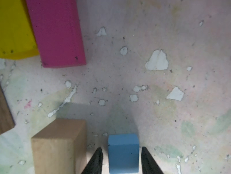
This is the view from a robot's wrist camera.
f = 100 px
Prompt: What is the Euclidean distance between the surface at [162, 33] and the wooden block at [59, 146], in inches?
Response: Approximately 4.5 inches

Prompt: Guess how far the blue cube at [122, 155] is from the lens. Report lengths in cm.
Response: Approximately 8.1 centimeters

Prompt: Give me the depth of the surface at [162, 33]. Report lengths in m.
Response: Approximately 0.082 meters

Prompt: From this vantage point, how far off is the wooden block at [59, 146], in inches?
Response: Approximately 2.7 inches

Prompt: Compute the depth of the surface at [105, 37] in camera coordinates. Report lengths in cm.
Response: Approximately 8.3 centimeters

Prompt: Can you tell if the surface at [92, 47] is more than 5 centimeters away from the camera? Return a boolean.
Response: True

